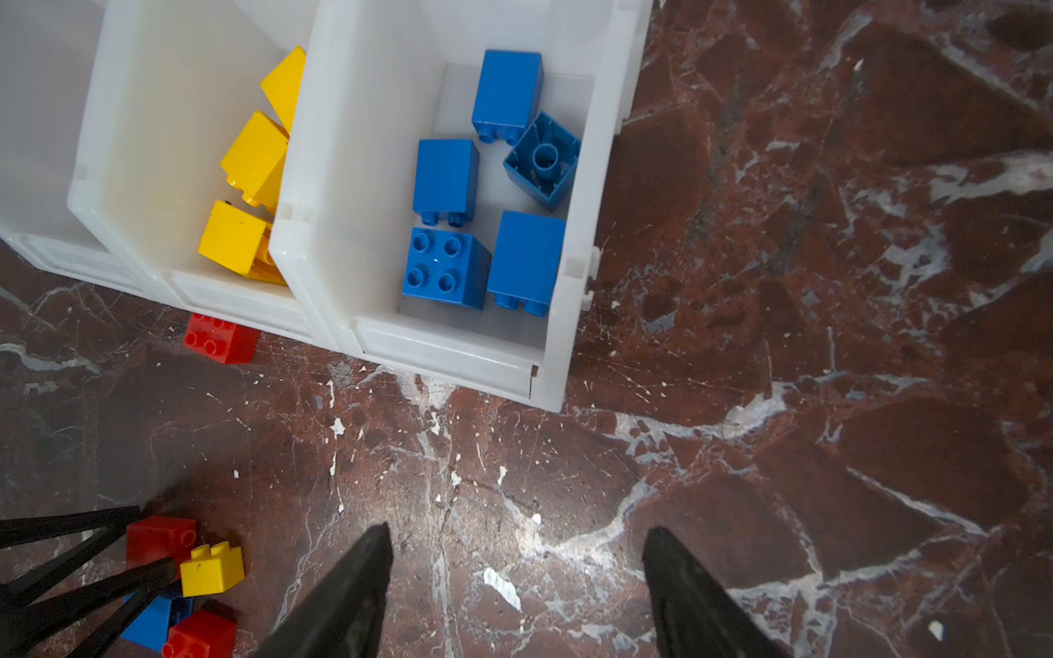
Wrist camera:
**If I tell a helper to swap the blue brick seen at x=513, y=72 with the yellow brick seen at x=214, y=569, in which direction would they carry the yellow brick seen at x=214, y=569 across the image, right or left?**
right

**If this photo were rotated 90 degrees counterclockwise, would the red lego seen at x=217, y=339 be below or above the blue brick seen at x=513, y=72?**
below

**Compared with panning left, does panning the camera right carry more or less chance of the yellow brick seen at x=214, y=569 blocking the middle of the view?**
less

